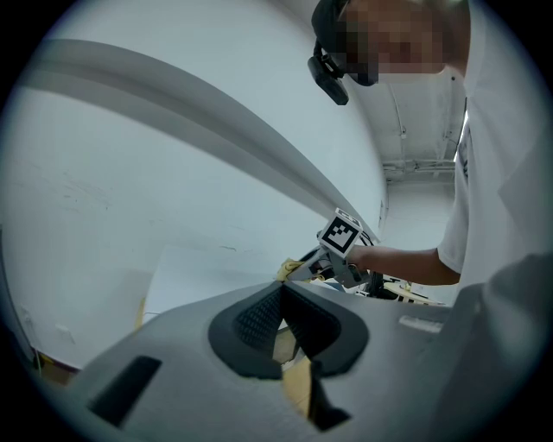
| point 224,299 depth from viewpoint (centimetres) | 7.7 |
| estimated depth of point 168,230 (centimetres) | 38.8 |
| range point 224,299 to point 212,259 (centimetres) | 50.2 |
| point 299,237 distance to camera (centimetres) | 85.4 |
| point 200,117 / point 168,230 distance (centimetres) | 46.9 |
| point 212,259 z distance from camera (centimetres) | 50.4 |
| straight-line distance point 299,237 to point 358,208 (centimetres) | 75.2 |
| farther one between point 358,208 and point 200,117 | point 358,208 |
